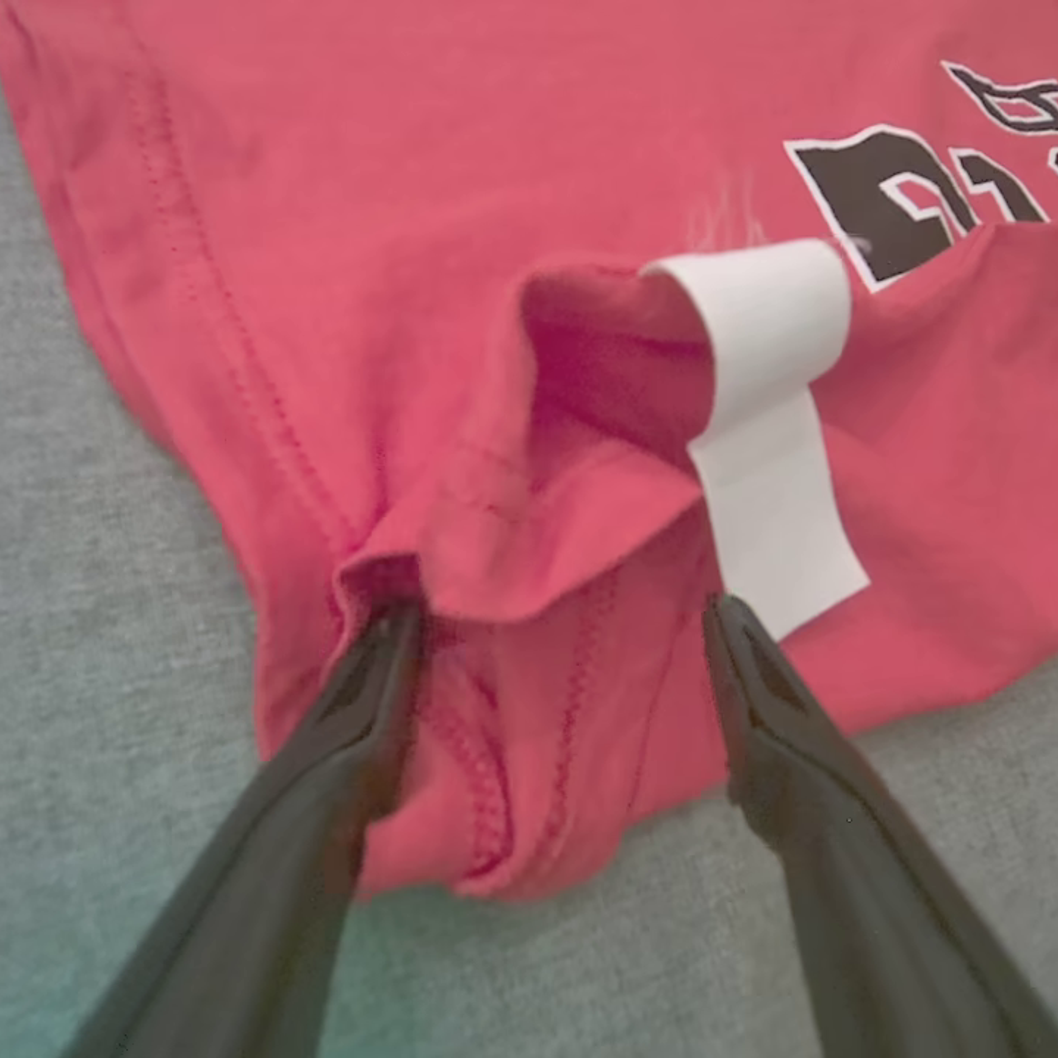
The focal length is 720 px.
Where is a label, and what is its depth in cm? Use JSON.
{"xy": [772, 443], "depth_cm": 10.4}
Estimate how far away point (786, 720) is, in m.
0.080
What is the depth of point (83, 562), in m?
0.091
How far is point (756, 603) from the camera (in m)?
0.108
